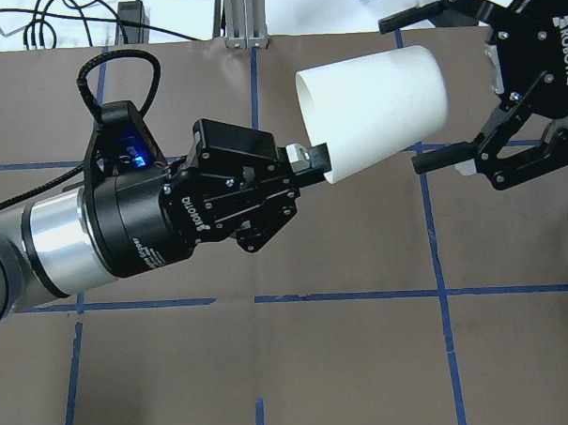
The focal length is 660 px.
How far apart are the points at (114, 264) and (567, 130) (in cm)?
31.8
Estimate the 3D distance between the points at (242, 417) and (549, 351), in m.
0.398
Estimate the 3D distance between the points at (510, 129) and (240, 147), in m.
0.171
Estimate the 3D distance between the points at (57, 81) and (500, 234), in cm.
72.8
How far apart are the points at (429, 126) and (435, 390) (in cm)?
47.4
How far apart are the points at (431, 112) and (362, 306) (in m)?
0.472
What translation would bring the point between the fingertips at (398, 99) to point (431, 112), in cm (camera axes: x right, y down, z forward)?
1.7, 1.2, -1.5
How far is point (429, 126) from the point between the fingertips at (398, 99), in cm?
2.9
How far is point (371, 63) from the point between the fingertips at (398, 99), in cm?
3.4
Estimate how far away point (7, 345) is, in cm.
87.5
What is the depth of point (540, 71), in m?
0.400
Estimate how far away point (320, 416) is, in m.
0.811
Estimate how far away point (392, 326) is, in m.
0.862
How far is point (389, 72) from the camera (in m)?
0.408
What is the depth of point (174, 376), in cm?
84.3
